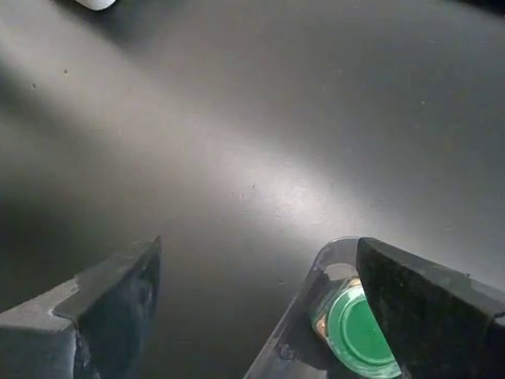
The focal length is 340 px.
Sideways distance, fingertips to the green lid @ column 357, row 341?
It comes to 52 mm to the right.

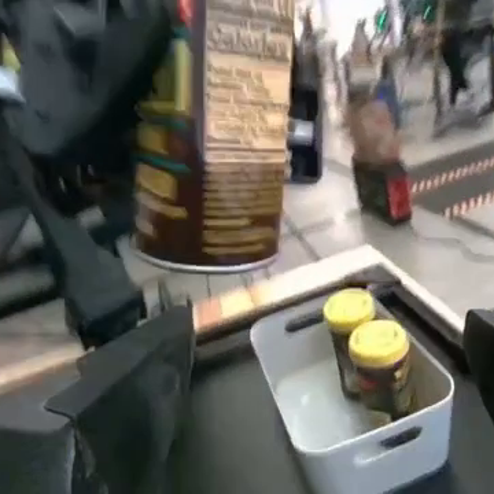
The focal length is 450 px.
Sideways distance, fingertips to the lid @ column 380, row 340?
It comes to 65 mm to the right.

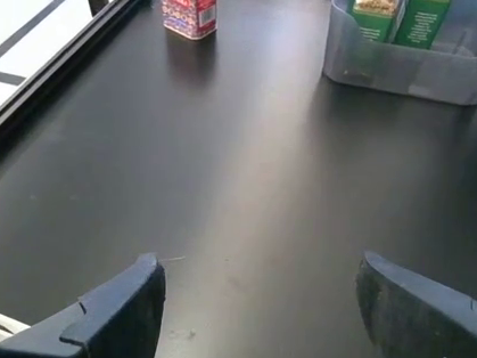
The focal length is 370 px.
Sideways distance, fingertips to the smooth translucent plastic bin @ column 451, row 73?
It comes to 226 mm to the right.

